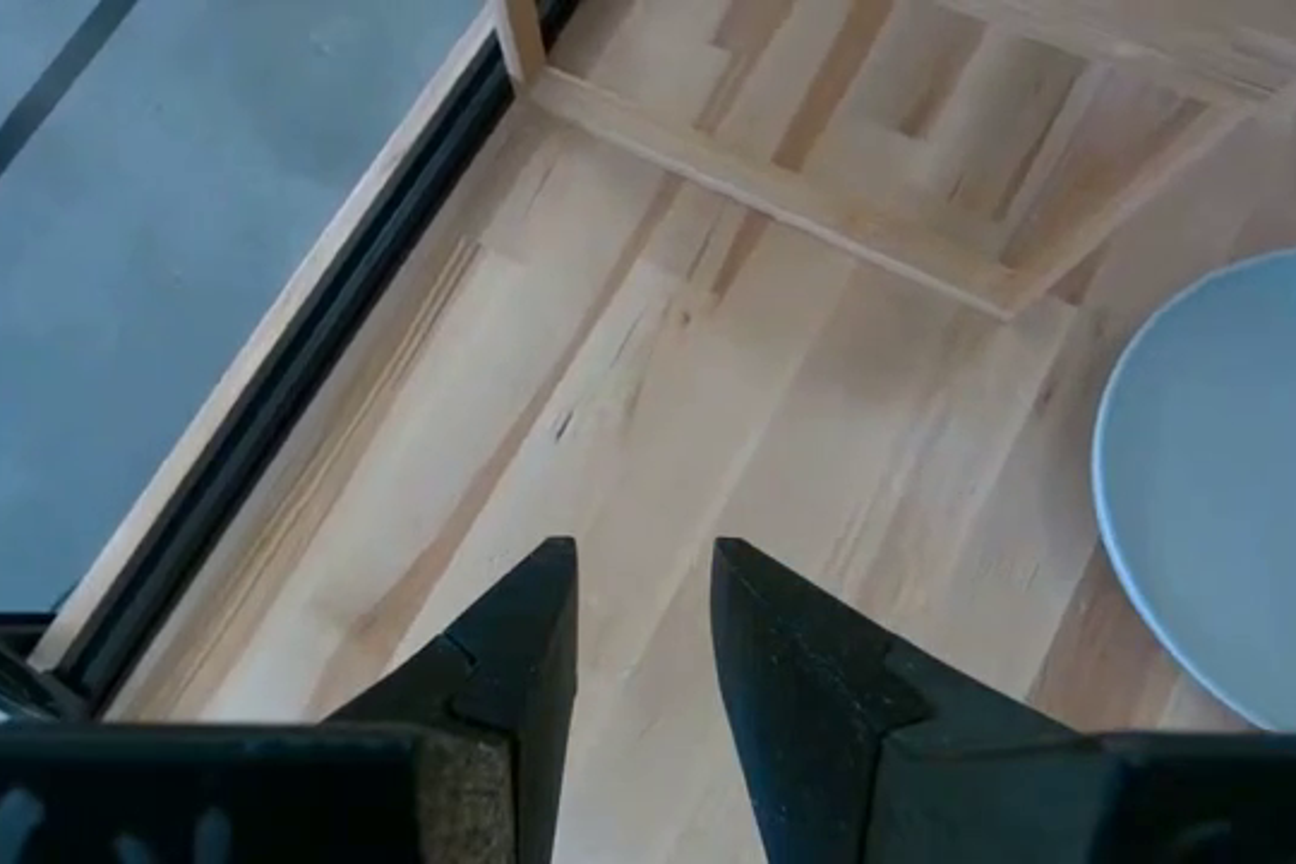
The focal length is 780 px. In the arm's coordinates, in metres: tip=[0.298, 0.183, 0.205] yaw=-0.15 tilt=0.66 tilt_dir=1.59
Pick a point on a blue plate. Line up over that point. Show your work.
Blue plate: pixel (1220, 421)
Spot straight below the gripper: (679, 643)
Error right in the picture ≈ 0.220 m
Error up in the picture ≈ 0.085 m
Picture right, in the arm's axes = (cos(yaw), sin(yaw)) = (cos(-0.15), sin(-0.15)) = (0.989, -0.149)
Picture up, in the arm's axes = (-sin(yaw), cos(yaw)) = (0.149, 0.989)
Move = error right * picture right + error up * picture up = 0.220 * (0.989, -0.149) + 0.085 * (0.149, 0.989) = (0.230, 0.051) m
Goal = tip + move = (0.298, 0.183) + (0.230, 0.051) = (0.528, 0.234) m
Distance to move = sqrt(0.230^2 + 0.051^2) = 0.236 m
Lined up to begin with (within 0.02 m)? 0.236 >= 0.02, so no
